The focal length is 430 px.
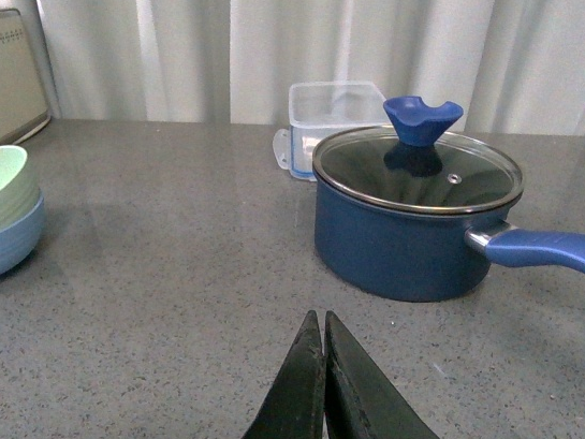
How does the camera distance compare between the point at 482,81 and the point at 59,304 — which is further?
the point at 482,81

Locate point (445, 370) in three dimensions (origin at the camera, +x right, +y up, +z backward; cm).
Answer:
(10.0, -9.9, -28.0)

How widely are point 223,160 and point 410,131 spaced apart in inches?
12.65

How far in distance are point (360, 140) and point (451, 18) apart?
0.349m

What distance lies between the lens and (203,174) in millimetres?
546

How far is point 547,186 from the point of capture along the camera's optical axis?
540mm

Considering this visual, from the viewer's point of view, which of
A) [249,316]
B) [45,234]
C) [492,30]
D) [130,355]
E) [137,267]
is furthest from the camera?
[492,30]

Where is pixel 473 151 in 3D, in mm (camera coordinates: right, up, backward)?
(155, 58, -372)

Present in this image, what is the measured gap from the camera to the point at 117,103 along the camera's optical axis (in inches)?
29.26

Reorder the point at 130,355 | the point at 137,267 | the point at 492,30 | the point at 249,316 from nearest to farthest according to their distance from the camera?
the point at 130,355, the point at 249,316, the point at 137,267, the point at 492,30

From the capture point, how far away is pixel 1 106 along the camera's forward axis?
589 mm

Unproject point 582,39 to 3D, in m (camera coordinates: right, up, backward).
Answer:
(0.417, 0.260, -0.634)

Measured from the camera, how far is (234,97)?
701mm

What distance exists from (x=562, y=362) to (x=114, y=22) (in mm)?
727

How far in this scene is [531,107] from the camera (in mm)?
693

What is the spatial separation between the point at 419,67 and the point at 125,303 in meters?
0.565

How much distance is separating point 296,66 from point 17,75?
1.394 ft

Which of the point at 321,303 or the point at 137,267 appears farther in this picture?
the point at 137,267

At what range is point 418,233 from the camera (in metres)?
0.299

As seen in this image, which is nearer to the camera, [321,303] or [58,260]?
[321,303]

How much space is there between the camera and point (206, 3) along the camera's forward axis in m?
0.651

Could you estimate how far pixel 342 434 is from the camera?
0.076 meters

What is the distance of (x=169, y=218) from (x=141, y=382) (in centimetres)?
21.3
